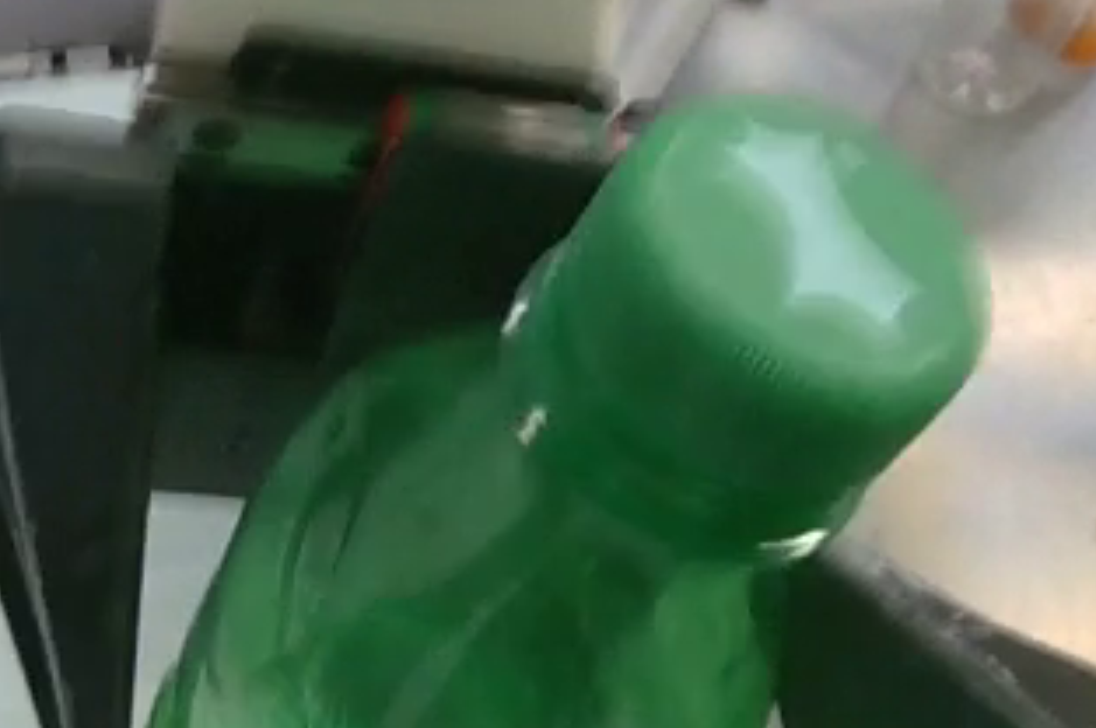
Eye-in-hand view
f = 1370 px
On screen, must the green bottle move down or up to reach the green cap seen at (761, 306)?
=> Up
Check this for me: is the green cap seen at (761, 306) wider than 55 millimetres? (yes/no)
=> No
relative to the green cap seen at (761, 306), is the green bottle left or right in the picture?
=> Left
